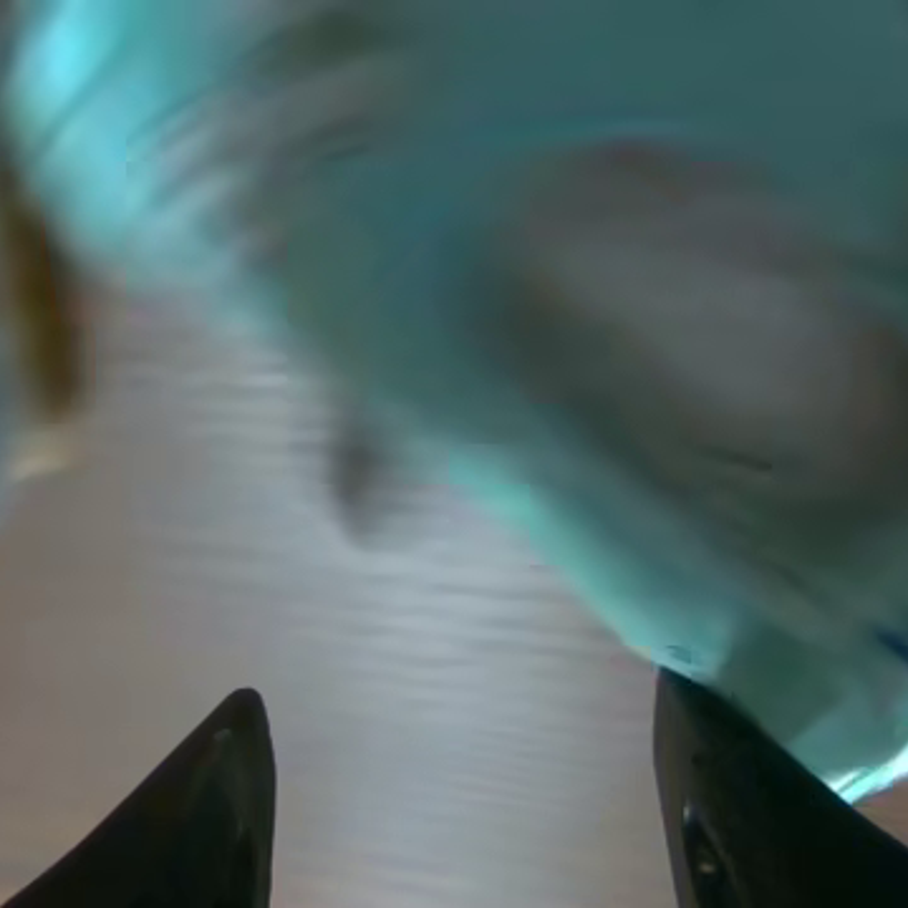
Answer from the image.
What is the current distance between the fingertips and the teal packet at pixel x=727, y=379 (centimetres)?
About 5.4 centimeters.
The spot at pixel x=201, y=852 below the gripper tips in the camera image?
Yes.
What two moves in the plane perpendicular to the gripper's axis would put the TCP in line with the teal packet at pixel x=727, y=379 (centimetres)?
Right: 3.3 centimeters / up: 3.9 centimeters.
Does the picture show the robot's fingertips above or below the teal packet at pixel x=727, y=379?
Below.
